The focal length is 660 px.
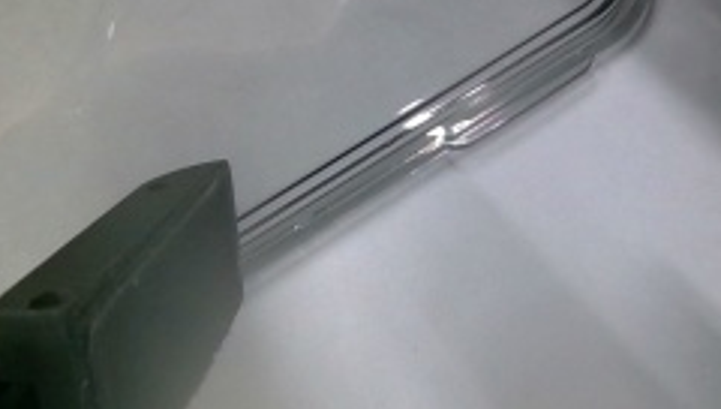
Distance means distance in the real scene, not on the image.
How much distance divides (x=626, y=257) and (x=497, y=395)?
0.038 metres

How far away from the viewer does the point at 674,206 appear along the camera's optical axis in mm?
132

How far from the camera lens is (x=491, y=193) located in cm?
14.6

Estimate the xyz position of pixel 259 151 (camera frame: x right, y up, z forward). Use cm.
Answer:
(-2.5, 1.4, 17.0)

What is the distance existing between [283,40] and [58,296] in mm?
131

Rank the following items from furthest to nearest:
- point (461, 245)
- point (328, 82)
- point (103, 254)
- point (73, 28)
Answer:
point (73, 28), point (328, 82), point (461, 245), point (103, 254)

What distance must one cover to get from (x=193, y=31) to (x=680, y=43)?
0.449 feet

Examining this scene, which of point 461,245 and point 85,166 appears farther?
point 85,166

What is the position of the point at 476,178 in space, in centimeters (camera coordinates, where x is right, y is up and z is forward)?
(2.7, 0.6, 14.8)

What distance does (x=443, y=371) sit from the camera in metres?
0.132

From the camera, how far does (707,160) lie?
0.134 metres

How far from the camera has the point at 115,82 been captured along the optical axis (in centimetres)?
19.6

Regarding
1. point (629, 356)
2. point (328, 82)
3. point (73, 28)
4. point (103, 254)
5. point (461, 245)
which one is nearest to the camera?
point (103, 254)

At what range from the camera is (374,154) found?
0.159 m

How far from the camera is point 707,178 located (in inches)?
5.21

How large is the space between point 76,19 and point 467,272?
0.499 feet

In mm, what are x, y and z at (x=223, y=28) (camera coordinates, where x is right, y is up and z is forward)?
(-39, 52, 195)

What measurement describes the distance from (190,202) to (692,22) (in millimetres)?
131

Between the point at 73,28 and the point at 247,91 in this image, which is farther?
the point at 73,28

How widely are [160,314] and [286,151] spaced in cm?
9.3

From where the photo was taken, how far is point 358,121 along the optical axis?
0.541ft

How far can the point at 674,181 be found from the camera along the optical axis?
134 mm

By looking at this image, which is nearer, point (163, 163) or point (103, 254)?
point (103, 254)
